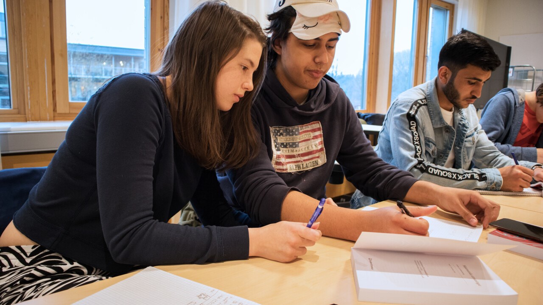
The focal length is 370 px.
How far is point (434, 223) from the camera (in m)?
1.003
